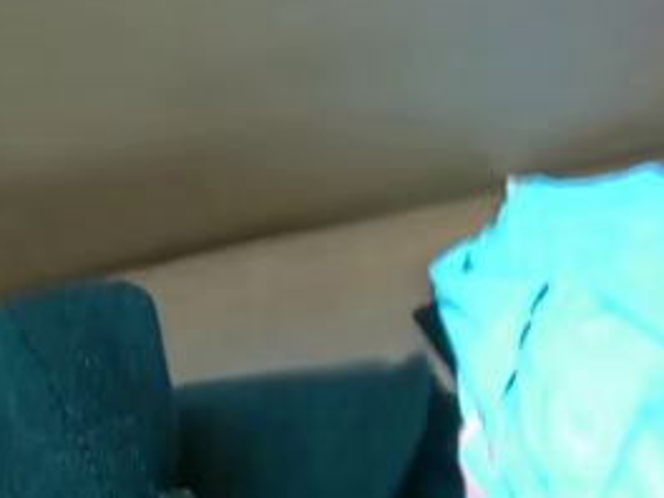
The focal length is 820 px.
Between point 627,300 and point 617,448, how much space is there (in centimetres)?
10.6

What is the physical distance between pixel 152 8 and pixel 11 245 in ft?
0.796

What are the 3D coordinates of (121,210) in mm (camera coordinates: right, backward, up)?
(-153, -584, 29)

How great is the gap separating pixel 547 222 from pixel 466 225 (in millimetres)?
57

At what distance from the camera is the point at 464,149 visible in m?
0.635

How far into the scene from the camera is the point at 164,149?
1.767 feet

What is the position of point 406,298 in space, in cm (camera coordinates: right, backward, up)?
(5.0, -62.5, -3.6)

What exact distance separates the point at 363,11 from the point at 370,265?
0.710 ft

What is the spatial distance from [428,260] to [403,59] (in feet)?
0.559

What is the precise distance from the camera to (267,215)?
64.2cm

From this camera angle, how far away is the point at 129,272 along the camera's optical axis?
654mm

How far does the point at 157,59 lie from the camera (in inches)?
18.38

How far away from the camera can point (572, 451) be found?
0.540 metres

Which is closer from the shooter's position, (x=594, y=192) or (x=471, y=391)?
(x=471, y=391)

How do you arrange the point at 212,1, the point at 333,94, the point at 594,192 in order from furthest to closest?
the point at 594,192, the point at 333,94, the point at 212,1

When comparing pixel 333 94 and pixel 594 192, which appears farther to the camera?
pixel 594 192

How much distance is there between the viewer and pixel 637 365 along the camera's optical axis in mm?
561

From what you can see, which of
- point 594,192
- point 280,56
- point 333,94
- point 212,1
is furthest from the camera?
point 594,192

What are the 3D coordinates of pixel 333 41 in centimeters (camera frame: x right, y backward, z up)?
(-0.1, -49.9, 12.4)

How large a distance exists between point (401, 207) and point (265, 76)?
202 millimetres

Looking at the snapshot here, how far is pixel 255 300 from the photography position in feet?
2.069

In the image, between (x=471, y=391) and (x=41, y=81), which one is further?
(x=471, y=391)

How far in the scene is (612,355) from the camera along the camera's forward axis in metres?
0.569
